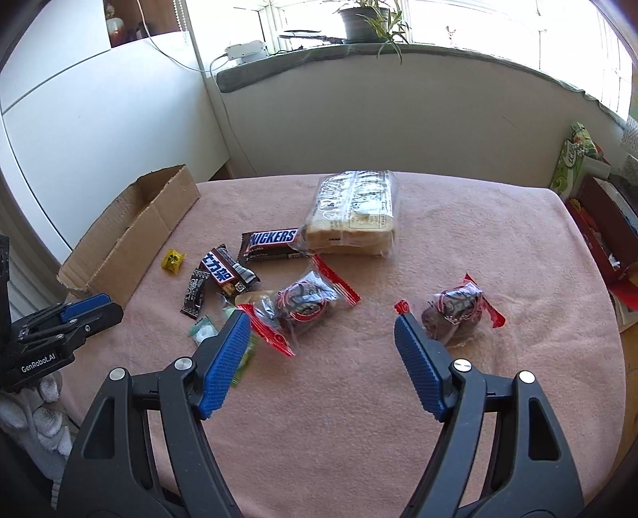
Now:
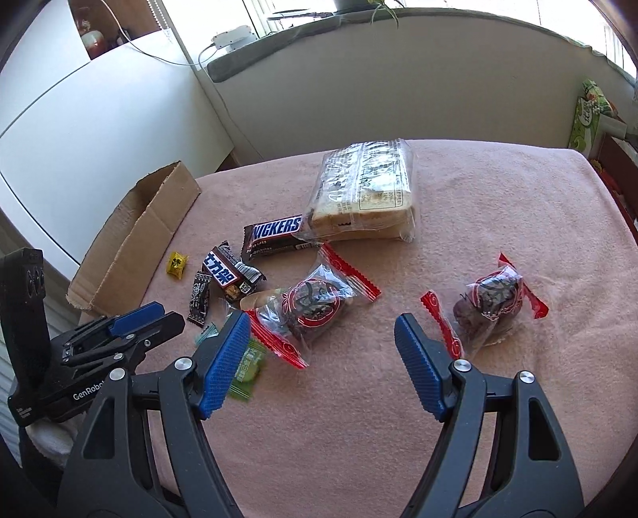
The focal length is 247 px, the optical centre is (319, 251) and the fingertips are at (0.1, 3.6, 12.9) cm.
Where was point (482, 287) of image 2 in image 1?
[446, 297]
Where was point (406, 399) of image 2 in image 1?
[379, 388]
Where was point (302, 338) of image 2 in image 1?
[292, 331]
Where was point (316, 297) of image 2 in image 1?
[306, 296]
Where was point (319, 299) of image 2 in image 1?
[309, 299]
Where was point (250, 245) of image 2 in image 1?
[247, 250]
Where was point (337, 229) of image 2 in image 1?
[327, 243]
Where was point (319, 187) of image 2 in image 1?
[315, 206]
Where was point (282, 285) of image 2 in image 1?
[274, 288]
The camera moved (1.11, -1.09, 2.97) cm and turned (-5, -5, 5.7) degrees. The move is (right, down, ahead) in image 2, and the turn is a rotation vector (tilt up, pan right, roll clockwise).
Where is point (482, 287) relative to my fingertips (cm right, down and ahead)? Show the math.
Match in image 1: (446, 297)
Lens distortion: noticeable, but triangulation still works here
Without the rotation = (446, 297) rotated by (5, 5, -5.7) degrees = (476, 262)
Shift in y = 262 - 287 = -25 px
Pixels from centre = 262 - 251 = 11 px
Depth = (focal length · move down - pixels from centre · move ahead) / shift = (247 · (-1.09) - 11 · 2.97) / (-25) = (-269.23 - 32.67) / (-25) = -301.9 / (-25) = 12.1 cm
Right of the camera ≈ 9.6 cm
Down from the camera ≈ 2.1 cm
From the fingertips = (right, down, depth) - fingertips = (9.6, 2.1, 12.1) - (0.1, 3.6, 12.9) = (9.5, -1.5, -0.8) cm
Is that point where the fingertips would close? no
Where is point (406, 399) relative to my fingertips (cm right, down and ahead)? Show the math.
Match in image 1: (379, 388)
Lens distortion: too large to triangulate
Depth ≈ 12.0 cm
Right of the camera ≈ 5.2 cm
Down from the camera ≈ 8.8 cm
From the fingertips = (right, down, depth) - fingertips = (5.2, 8.8, 12.0) - (0.1, 3.6, 12.9) = (5.1, 5.2, -0.9) cm
Is that point where the fingertips would close? no
